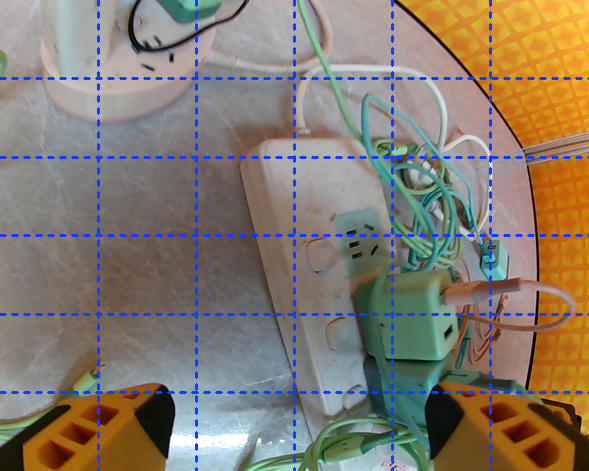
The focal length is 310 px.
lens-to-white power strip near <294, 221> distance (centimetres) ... 15
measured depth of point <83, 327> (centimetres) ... 11
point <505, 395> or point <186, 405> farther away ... point <186, 405>
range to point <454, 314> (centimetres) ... 13
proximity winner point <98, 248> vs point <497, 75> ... point <98, 248>
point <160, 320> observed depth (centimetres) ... 13
